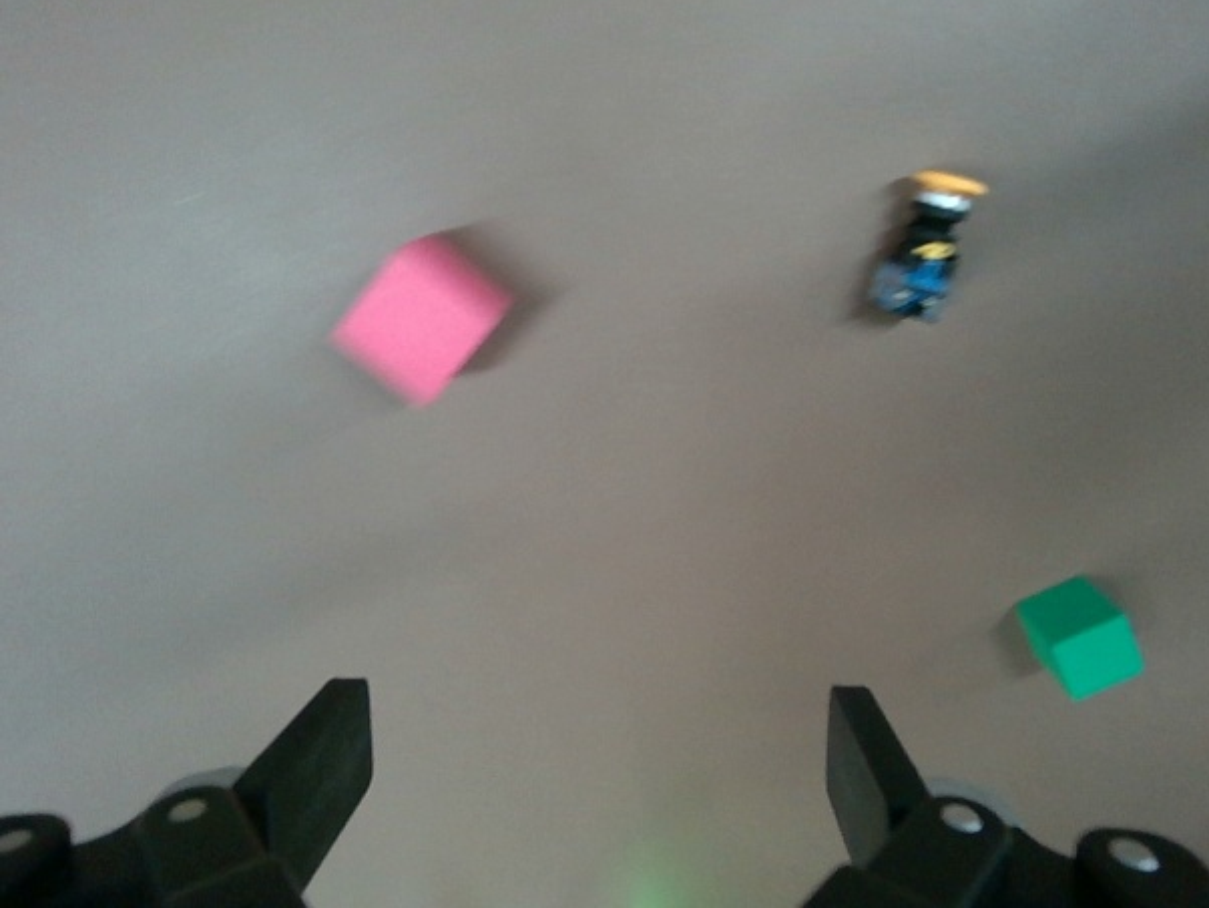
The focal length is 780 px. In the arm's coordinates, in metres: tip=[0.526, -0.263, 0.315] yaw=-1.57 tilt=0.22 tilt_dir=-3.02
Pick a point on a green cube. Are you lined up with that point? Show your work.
Green cube: at (1077, 631)
Spot straight below the gripper: (615, 377)
Gap right in the picture ≈ 0.285 m
Gap up in the picture ≈ -0.161 m
Picture right, in the arm's axes = (cos(yaw), sin(yaw)) = (cos(-1.57), sin(-1.57)) = (0.001, -1.000)
Picture up, in the arm's axes = (-sin(yaw), cos(yaw)) = (1.000, 0.001)
Move = gap right · picture right + gap up · picture up = 0.285 · (0.001, -1.000) + (-0.161) · (1.000, 0.001) = (-0.161, -0.285) m
Goal = tip + move = (0.526, -0.263) + (-0.161, -0.285) = (0.365, -0.548) m
Distance to move = √((-0.161)² + (-0.285)²) = 0.327 m
Lined up (within 0.02 m)? 0.327 ≥ 0.02, so no
